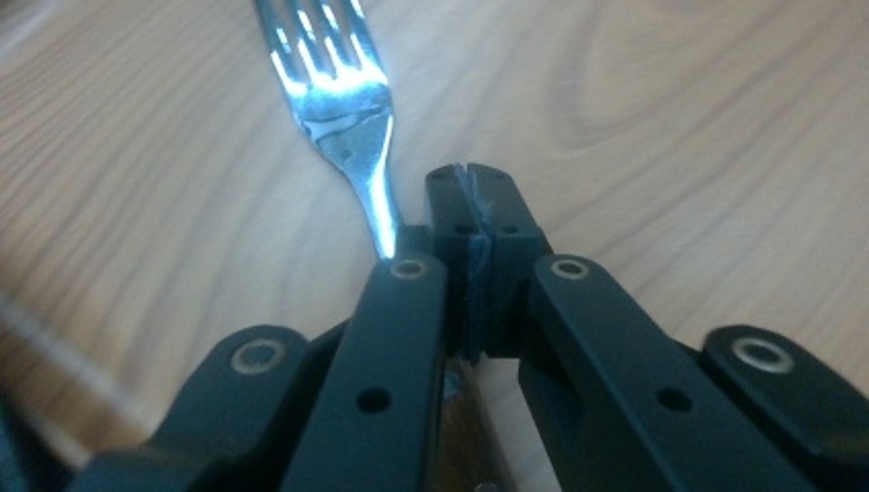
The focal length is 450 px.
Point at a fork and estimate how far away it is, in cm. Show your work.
Position in the image: (318, 37)
Endpoints: (307, 135), (390, 105)
Apparent span = √((390 - 307)² + (135 - 105)²) = 88 px
Physical span ≈ 2.1 cm
Depth = focal length × physical span / apparent span = 450 × 2.1 / 88 = 10.7 cm
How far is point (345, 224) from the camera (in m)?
0.11
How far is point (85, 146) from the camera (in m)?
0.10
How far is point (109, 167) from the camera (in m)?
0.11
